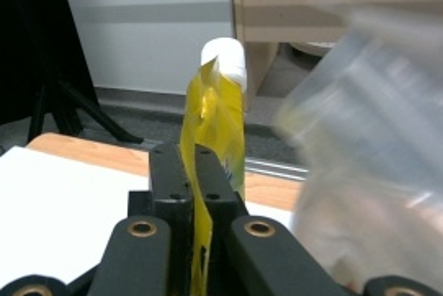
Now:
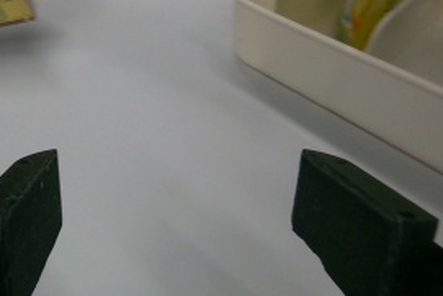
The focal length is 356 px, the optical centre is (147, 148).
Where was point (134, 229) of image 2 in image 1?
out of view
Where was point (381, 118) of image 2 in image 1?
out of view
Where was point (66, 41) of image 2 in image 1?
out of view
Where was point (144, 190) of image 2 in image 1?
out of view
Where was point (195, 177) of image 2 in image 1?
out of view
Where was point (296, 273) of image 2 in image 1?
out of view
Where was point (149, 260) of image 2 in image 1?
out of view
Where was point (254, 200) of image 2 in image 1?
out of view
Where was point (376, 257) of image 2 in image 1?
on the gripper
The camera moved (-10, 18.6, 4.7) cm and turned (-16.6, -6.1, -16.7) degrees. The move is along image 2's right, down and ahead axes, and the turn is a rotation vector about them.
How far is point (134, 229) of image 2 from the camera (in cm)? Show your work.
Same point in image 1: out of view, so can't triangulate
Estimated depth ~ 17.5 cm
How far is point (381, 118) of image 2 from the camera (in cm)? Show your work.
Same point in image 1: out of view, so can't triangulate
Estimated depth ~ 17.6 cm
